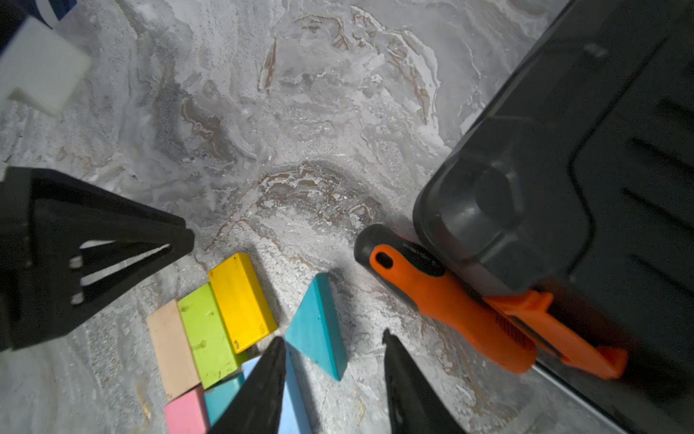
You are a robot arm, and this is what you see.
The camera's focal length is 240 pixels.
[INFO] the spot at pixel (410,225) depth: 17.1 cm
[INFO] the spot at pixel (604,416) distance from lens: 13.1 cm
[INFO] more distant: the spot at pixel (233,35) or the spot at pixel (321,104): the spot at pixel (233,35)
